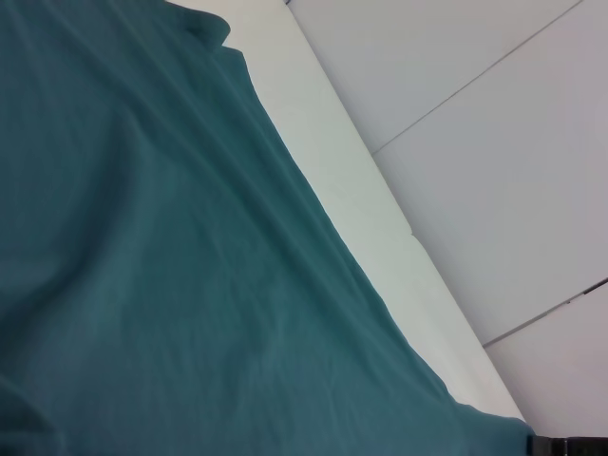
**I wonder if the spot at (54, 384) is further away from the camera than the spot at (370, 142).**
No

**How much further from the lens than the spot at (149, 317) is the spot at (485, 324)? (in mm)**
604 millimeters

**What's the distance to the spot at (562, 47) from the camera position? (in mm)**
873 millimeters

**What's the range from the camera to the spot at (370, 438)? (in mm)**
396 millimeters

**Find the depth of the spot at (181, 127). (in mm)**
432 millimeters

